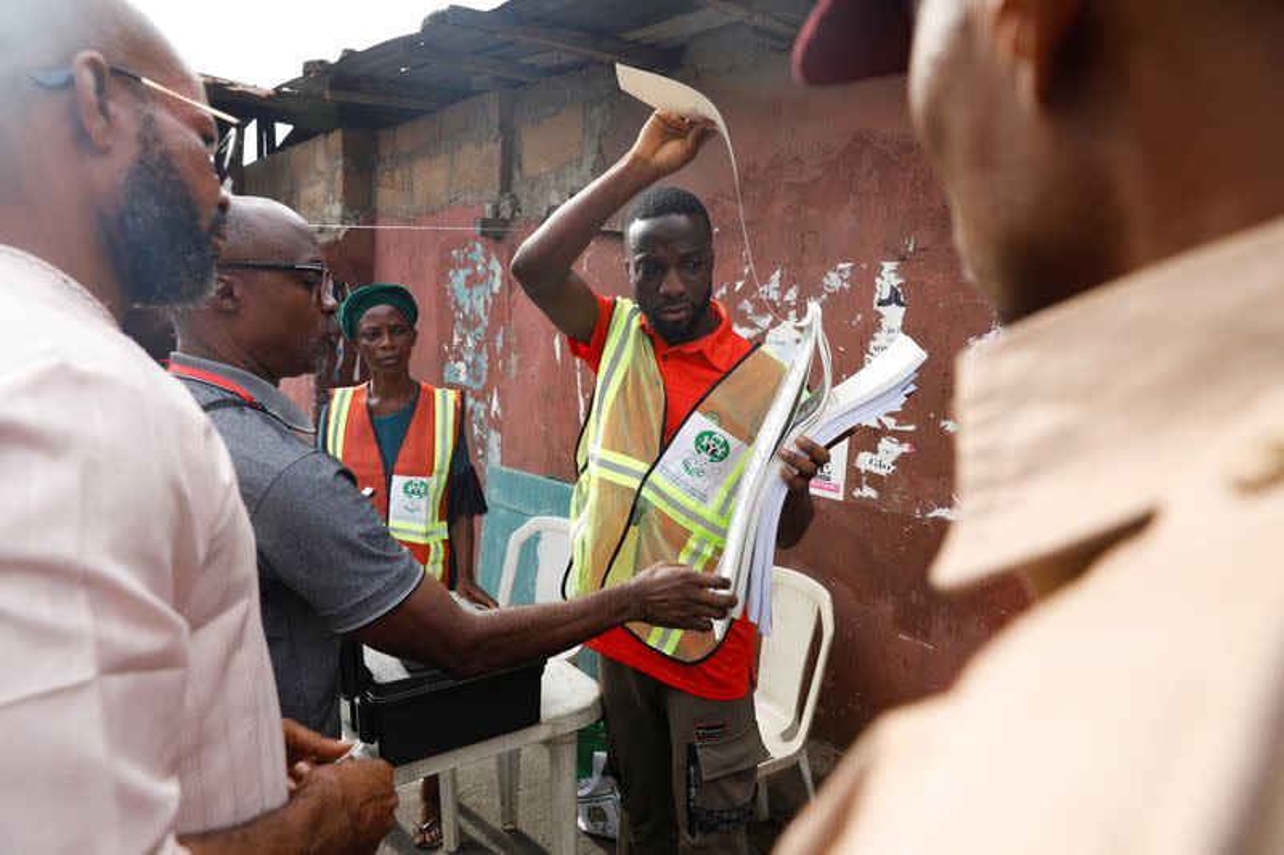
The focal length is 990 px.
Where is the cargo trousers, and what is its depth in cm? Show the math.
Pixel: (679, 764)
Edge pixels: (604, 656), (721, 850)
Apparent size = sqrt((721 - 604)^2 + (850 - 656)^2) = 227 px
Real size ≈ 37.4 cm
Depth = focal length * real size / apparent size = 990 * 37.4 / 227 = 163.1 cm
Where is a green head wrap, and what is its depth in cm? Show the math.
Pixel: (373, 300)
Edge pixels: (339, 315), (413, 297)
Apparent size = sqrt((413 - 339)^2 + (315 - 297)^2) = 76 px
Real size ≈ 18.4 cm
Depth = focal length * real size / apparent size = 990 * 18.4 / 76 = 239.7 cm
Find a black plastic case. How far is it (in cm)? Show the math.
Pixel: (437, 706)
Edge pixels: (352, 709), (538, 703)
Apparent size = sqrt((538 - 352)^2 + (709 - 703)^2) = 186 px
Real size ≈ 25.3 cm
Depth = focal length * real size / apparent size = 990 * 25.3 / 186 = 134.7 cm
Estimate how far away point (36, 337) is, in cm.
74.9
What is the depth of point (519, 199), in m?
2.94
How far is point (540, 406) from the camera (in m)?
2.93
